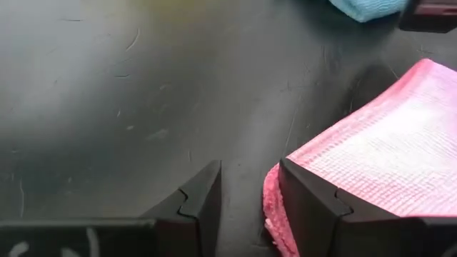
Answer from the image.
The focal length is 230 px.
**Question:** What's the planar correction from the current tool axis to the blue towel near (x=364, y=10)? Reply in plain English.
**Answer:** To line the gripper up with the blue towel near (x=364, y=10) in its own frame, it should move 8.8 cm to the right and 8.1 cm up.

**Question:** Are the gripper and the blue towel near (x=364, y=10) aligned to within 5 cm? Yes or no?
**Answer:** No

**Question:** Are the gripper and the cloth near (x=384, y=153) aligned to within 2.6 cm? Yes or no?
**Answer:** No

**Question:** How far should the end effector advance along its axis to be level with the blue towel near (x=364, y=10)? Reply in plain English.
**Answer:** Only counting the approach direction, the blue towel near (x=364, y=10) is forward of the fingertip plane by 9.1 cm.

